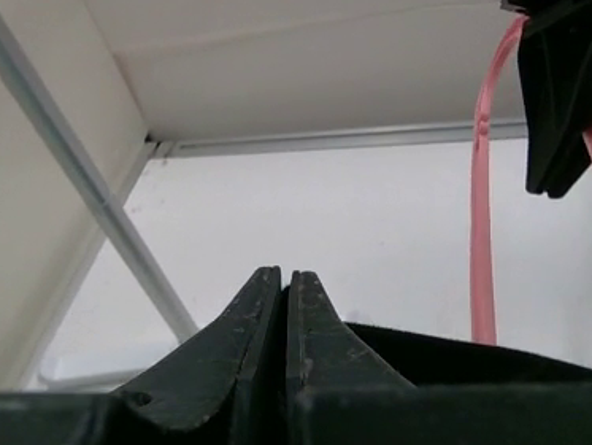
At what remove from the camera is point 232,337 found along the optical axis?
9.9 centimetres

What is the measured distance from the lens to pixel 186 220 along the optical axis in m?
0.848

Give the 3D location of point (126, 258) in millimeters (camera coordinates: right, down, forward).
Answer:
(-148, 31, 543)

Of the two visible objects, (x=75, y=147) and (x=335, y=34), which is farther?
(x=335, y=34)

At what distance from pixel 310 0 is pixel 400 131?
220 mm

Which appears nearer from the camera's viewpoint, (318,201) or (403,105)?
(318,201)

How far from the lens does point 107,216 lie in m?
0.505

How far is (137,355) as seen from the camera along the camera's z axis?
674 millimetres

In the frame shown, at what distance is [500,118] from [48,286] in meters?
0.648

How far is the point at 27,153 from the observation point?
0.776 meters

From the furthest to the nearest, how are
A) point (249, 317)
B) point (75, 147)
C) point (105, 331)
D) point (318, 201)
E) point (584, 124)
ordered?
point (318, 201) → point (105, 331) → point (75, 147) → point (584, 124) → point (249, 317)

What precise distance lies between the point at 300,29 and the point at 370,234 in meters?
0.307

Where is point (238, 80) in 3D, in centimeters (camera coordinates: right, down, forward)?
(-8.6, -21.3, 93.1)

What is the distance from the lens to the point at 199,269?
0.776 m

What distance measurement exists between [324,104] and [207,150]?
0.195 metres

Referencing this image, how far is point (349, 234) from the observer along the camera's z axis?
75.8cm

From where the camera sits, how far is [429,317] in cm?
65.1

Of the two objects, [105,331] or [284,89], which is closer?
[105,331]

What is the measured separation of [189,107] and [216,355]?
934 millimetres

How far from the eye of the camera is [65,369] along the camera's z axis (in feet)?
2.257

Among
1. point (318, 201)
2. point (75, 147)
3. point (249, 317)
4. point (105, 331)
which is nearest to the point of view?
point (249, 317)

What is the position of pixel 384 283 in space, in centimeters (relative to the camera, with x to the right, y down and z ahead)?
(9.9, 6.8, 69.4)

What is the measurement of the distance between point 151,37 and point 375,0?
1.099ft
